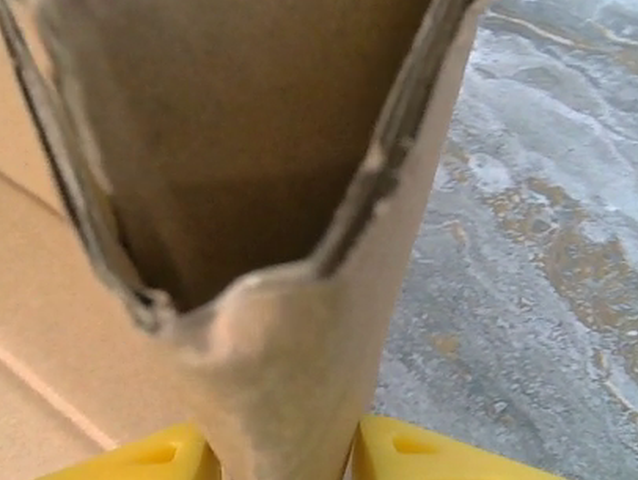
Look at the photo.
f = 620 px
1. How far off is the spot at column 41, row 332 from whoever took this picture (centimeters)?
21.1 cm
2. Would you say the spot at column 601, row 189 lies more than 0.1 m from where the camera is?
yes
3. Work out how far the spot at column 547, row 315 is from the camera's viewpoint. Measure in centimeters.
19.9 cm
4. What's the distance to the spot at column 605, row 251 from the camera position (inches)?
8.1 in
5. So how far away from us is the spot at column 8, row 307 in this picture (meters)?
0.216 m
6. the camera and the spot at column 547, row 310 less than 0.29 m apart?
yes
